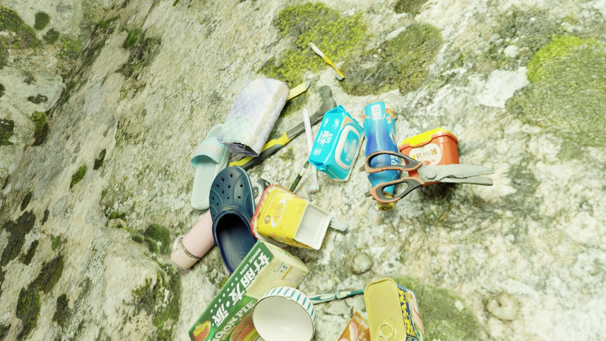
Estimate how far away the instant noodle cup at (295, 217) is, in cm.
85.4
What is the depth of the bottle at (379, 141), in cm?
82.3
